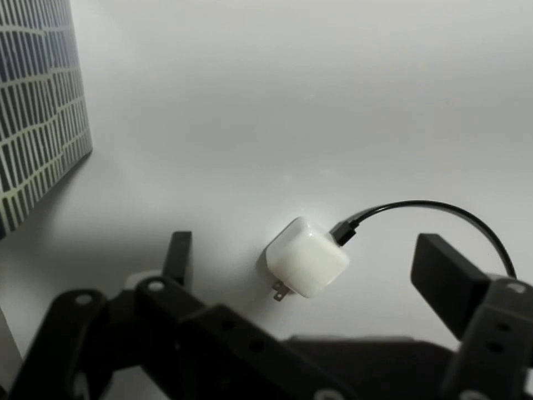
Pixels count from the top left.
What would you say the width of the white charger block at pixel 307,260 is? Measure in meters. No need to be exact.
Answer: It's about 0.05 meters across.
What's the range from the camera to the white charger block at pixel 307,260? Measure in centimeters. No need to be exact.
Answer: Roughly 29 centimeters.
